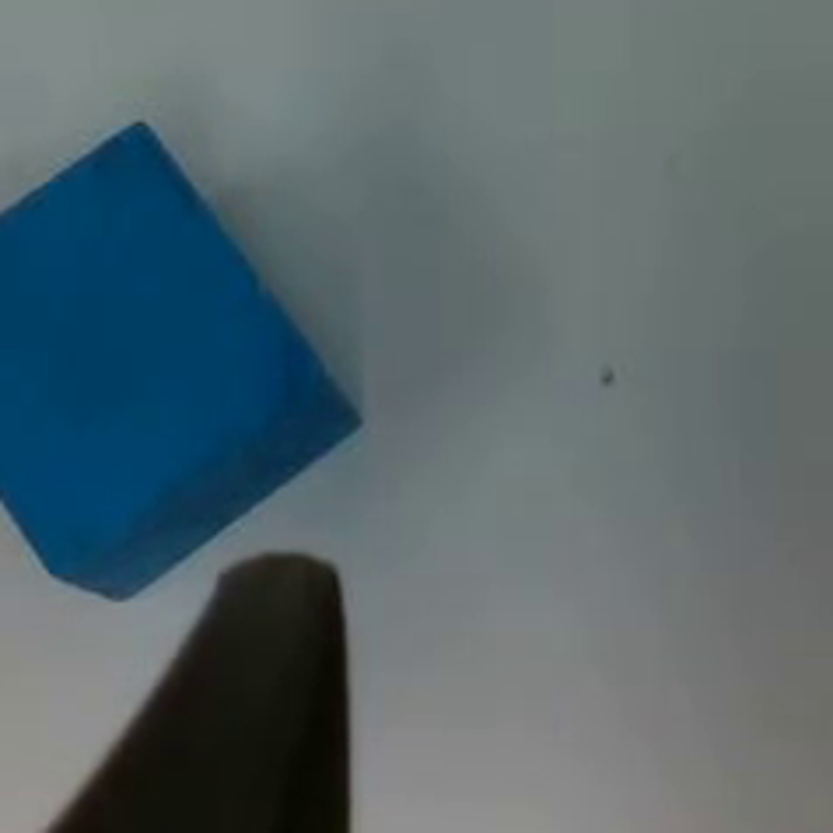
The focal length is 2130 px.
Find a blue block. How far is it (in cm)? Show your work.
Pixel: (134, 393)
Opposite edges: (5, 211), (225, 523)
Size in the image = √((225 − 5)² + (523 − 211)²) = 382 px
Physical size ≈ 6.0 cm
Depth = focal length × physical size / size in the image = 2130 × 6.0 / 382 = 33.5 cm
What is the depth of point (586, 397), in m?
0.35
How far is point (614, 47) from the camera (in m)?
0.37
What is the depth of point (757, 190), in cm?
36.1
